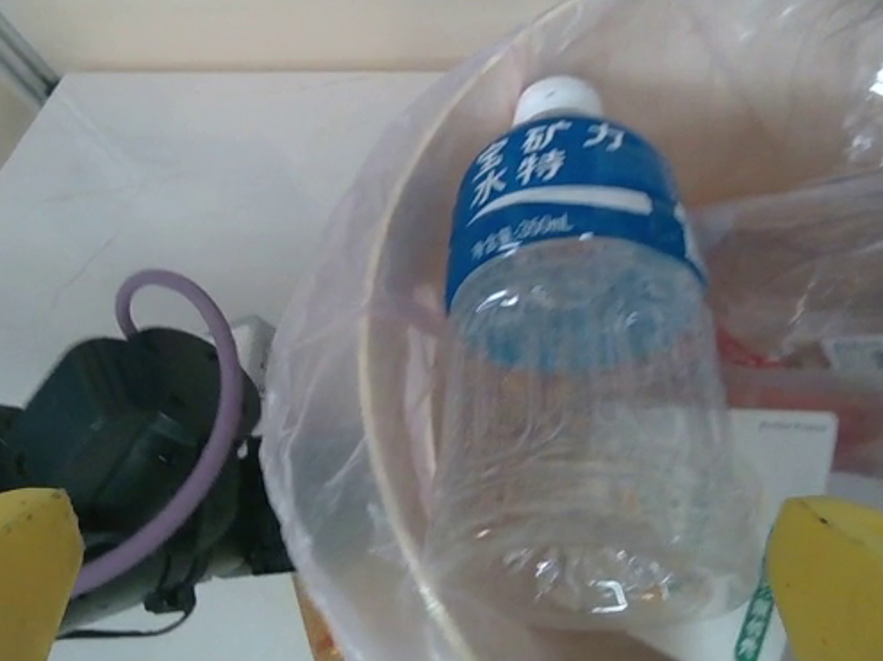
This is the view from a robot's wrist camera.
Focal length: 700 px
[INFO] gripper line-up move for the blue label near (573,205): 0.037 meters right, then 0.011 meters up.
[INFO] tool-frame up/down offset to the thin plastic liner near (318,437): 0.039 meters down.
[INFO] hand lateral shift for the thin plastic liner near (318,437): 0.025 meters left.
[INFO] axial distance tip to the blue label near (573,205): 0.091 meters.
